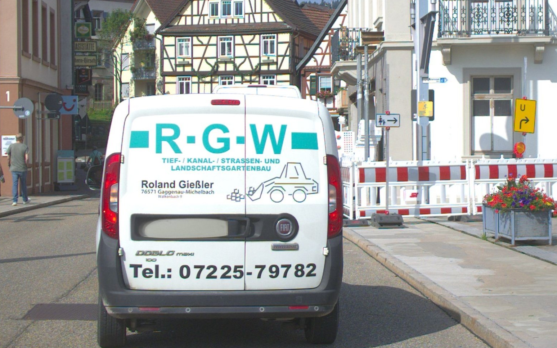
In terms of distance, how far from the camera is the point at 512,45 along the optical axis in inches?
1068

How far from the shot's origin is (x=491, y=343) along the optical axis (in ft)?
30.6

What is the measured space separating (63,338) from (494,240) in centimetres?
917

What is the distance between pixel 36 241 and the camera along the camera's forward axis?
19247mm

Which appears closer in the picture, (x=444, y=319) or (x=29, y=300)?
(x=444, y=319)

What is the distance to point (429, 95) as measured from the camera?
76.6ft

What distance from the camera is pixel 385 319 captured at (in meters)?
10.7

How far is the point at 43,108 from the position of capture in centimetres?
3528

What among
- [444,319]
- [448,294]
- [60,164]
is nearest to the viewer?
[444,319]

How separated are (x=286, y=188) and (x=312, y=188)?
0.19 metres

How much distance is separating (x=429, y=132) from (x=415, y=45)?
4.64m

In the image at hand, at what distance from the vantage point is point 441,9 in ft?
90.0

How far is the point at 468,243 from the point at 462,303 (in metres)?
6.45

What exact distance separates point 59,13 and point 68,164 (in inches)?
220

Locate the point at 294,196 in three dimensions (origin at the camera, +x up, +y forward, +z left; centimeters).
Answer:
(-15, 841, -11)

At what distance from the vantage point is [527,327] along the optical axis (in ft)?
30.9

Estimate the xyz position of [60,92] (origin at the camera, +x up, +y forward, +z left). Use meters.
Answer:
(2.62, 39.99, 7.05)

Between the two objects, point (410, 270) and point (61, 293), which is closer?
point (61, 293)

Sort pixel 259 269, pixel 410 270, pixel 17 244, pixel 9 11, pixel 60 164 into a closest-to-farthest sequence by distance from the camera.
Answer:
pixel 259 269 → pixel 410 270 → pixel 17 244 → pixel 9 11 → pixel 60 164

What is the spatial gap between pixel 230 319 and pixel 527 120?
1565 cm

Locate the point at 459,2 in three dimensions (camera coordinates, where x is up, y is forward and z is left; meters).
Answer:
(3.80, 27.37, -4.04)

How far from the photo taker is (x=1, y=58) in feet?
121

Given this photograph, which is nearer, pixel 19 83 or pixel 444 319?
pixel 444 319
